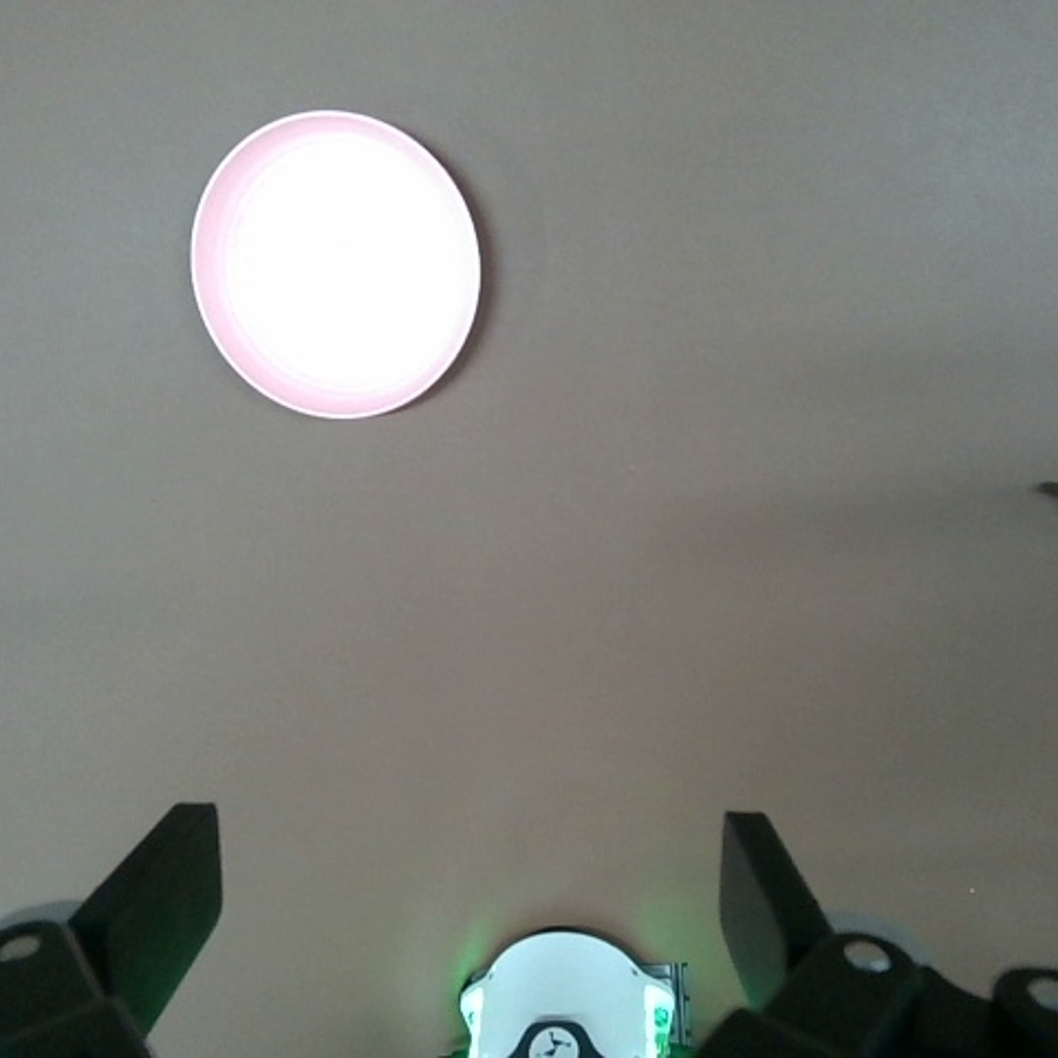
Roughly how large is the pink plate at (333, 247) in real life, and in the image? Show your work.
Actual size ≈ 19.6 cm
Opposite edges: (336, 113), (336, 417)
Apparent size = 417 − 113 = 304 px
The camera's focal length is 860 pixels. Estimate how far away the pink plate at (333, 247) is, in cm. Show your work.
Distance from the camera = focal length × actual size ÷ apparent size = 860 × 19.6 ÷ 304 = 55.4 cm
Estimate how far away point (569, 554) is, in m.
0.64
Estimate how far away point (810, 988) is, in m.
0.10
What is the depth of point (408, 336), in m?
0.59
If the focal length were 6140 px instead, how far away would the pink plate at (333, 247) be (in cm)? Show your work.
Distance from the camera = focal length × actual size ÷ apparent size = 6140 × 19.6 ÷ 304 = 395.9 cm
